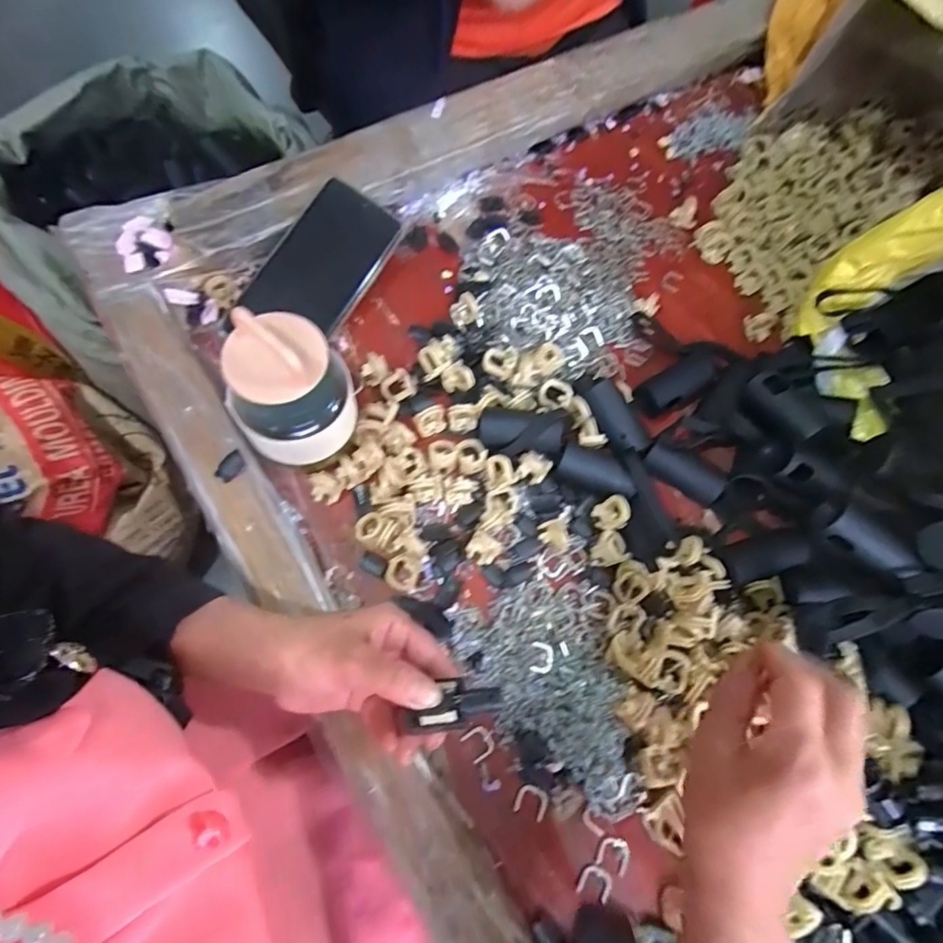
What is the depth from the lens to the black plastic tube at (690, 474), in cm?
41.5
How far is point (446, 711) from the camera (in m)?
0.282
